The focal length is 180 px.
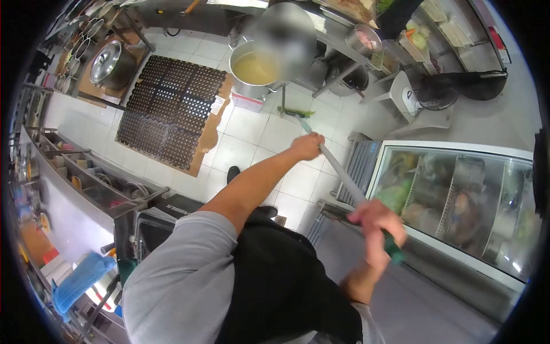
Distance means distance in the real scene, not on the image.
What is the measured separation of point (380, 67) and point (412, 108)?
0.531 metres

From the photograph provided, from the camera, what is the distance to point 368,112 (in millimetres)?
1626

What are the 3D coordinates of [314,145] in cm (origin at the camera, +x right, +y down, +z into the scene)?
(12.6, -9.4, 58.7)

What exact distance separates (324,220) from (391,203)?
51.3cm

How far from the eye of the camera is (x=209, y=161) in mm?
1396

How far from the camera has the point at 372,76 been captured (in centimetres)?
154.3

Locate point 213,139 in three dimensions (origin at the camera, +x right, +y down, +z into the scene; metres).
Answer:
(-0.535, -0.285, 1.382)

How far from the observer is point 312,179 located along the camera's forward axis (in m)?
1.614

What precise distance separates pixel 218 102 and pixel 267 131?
495 mm

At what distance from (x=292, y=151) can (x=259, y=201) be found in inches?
8.07

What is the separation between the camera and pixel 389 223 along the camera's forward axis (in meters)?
0.213

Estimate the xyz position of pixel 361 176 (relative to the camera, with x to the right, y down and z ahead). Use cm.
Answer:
(63.1, 2.1, 123.6)

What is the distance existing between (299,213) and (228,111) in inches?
44.03

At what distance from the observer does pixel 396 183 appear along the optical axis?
3.365 feet

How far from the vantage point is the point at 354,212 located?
0.288 metres

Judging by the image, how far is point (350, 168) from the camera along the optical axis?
1361 mm

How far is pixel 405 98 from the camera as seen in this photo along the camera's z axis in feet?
3.879

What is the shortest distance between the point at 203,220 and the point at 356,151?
140.1 cm
